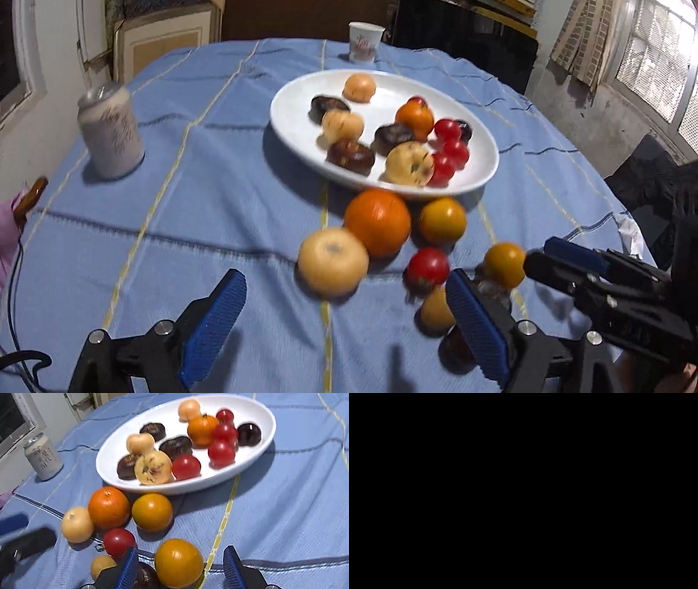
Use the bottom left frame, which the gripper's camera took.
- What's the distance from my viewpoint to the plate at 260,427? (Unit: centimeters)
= 26
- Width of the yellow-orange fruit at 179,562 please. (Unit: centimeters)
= 4
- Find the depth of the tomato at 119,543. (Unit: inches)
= 7
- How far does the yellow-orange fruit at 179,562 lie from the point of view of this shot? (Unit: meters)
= 0.14
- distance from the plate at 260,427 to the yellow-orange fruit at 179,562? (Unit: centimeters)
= 21
